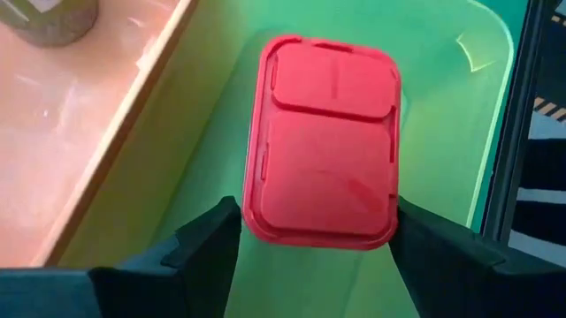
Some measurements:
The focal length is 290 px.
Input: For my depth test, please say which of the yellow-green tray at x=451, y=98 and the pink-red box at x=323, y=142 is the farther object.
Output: the yellow-green tray
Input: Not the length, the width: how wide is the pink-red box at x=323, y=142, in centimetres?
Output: approximately 4.7 centimetres
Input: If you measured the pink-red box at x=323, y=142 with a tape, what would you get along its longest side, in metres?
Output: approximately 0.066 metres
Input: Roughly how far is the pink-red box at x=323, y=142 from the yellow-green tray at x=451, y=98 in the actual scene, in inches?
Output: approximately 4.1 inches
